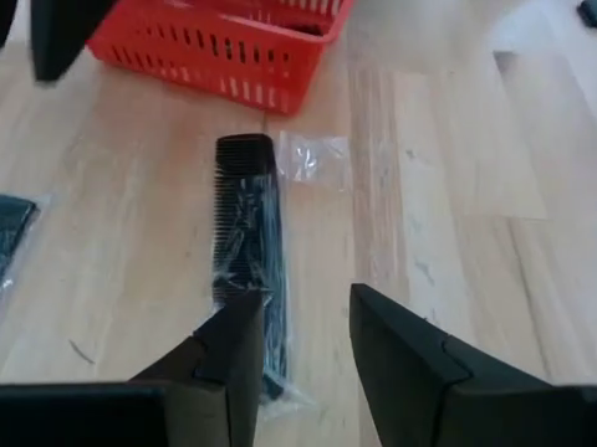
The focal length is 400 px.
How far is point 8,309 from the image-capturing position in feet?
0.48

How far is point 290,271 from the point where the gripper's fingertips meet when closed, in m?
0.06

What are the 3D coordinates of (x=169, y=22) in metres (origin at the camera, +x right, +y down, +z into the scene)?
(-0.061, -0.094, 0.185)

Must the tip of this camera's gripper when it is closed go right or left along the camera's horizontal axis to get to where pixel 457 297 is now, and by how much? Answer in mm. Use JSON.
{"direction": "right", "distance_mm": 63}

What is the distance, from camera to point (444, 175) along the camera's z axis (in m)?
0.21

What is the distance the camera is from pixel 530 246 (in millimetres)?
188

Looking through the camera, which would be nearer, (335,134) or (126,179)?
(126,179)

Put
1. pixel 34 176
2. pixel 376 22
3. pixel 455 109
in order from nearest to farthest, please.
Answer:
pixel 34 176 < pixel 455 109 < pixel 376 22

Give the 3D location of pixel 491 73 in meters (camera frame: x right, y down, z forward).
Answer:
(0.117, -0.091, 0.256)

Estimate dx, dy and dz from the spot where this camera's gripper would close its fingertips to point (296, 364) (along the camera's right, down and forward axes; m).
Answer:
(-0.002, 0.031, 0.038)

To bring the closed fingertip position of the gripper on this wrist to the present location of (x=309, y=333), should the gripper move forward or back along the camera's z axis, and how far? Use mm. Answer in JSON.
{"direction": "forward", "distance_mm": 45}

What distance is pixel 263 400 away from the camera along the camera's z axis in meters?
0.14

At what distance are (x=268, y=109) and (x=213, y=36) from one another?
0.153 ft

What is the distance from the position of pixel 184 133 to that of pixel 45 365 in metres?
0.12

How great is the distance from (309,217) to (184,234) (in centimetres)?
5.6

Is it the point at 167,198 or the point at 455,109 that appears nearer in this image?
the point at 167,198

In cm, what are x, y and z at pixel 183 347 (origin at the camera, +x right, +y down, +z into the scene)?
(-2.0, 2.2, 6.9)

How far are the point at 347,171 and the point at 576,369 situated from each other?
12.2cm

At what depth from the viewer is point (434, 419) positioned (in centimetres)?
6.4

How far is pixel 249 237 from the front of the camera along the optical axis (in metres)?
0.17

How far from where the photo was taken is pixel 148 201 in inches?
7.04

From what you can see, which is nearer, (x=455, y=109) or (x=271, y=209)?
(x=271, y=209)

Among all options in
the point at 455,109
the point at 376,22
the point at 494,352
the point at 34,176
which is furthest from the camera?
the point at 376,22

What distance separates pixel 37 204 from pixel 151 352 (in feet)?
0.29

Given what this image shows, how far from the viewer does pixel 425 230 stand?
0.612 ft

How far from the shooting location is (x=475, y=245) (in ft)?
0.61

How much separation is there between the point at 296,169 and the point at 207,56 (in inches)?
2.76
